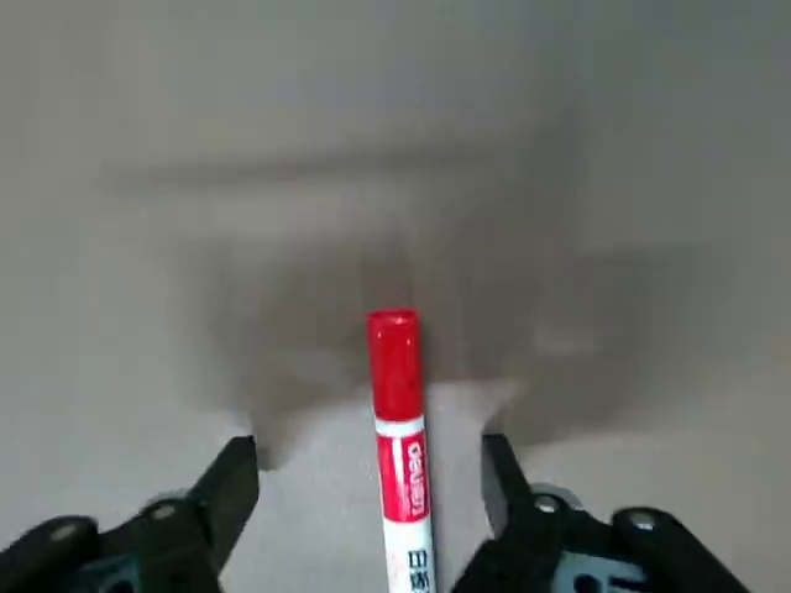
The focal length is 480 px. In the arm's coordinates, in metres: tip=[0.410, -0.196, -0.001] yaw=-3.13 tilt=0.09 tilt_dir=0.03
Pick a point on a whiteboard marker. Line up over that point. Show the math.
Whiteboard marker: at (393, 349)
Spot straight below the gripper: (370, 465)
Gap right in the picture ≈ 0.009 m
Gap up in the picture ≈ 0.042 m
Picture right, in the arm's axes = (cos(yaw), sin(yaw)) = (cos(-3.13), sin(-3.13)) = (-1.000, -0.012)
Picture up, in the arm's axes = (-sin(yaw), cos(yaw)) = (0.012, -1.000)
Move = gap right · picture right + gap up · picture up = 0.009 · (-1.000, -0.012) + 0.042 · (0.012, -1.000) = (-0.008, -0.042) m
Goal = tip + move = (0.410, -0.196) + (-0.008, -0.042) = (0.402, -0.238) m
Length of the move = √((-0.008)² + (-0.042)²) = 0.043 m
Lined up already (within 0.02 m)? 0.043 ≥ 0.02, so no
